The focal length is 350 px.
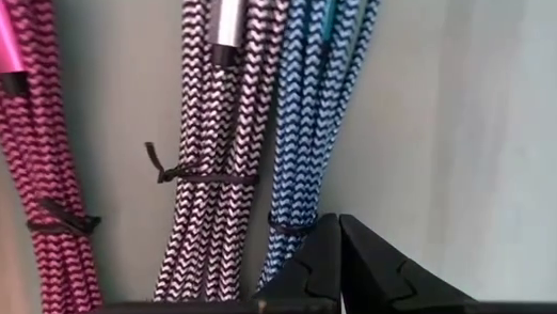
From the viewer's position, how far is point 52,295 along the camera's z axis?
10.6 centimetres

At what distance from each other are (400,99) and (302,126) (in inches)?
1.13

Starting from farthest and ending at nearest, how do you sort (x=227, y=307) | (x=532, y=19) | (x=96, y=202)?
(x=96, y=202) > (x=532, y=19) > (x=227, y=307)

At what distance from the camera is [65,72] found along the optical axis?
10.1 cm

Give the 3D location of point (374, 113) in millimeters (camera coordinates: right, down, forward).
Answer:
(27, -12, 96)

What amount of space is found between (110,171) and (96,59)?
32 millimetres

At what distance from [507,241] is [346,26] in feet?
0.267

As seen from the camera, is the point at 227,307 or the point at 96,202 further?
the point at 96,202

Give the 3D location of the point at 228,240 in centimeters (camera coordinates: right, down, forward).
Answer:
(-1.5, 2.5, 10.5)

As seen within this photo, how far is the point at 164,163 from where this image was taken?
0.343 ft

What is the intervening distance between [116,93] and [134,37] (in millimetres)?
16

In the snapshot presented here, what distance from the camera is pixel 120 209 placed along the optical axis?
0.109 m

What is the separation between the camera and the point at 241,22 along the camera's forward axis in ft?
0.296

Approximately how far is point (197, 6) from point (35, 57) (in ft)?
0.140

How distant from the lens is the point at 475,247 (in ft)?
0.335

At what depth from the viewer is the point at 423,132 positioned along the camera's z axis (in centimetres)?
9.6

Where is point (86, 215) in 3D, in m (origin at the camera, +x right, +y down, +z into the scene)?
(-0.057, 0.018, 0.107)

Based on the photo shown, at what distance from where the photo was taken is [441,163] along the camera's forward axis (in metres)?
0.098

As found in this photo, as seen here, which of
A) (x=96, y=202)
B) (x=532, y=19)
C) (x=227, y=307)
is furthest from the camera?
(x=96, y=202)

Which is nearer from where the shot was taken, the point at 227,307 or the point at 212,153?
the point at 227,307

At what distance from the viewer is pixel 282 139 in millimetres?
96

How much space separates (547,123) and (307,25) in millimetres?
74

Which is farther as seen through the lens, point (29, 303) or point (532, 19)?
point (29, 303)
